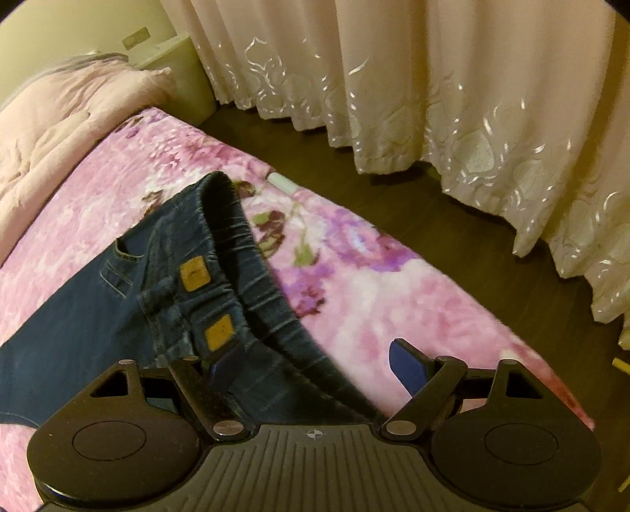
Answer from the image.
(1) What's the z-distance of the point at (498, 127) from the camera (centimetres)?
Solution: 53.7cm.
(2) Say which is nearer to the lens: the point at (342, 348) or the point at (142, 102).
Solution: The point at (342, 348).
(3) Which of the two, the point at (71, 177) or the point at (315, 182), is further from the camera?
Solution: The point at (315, 182).
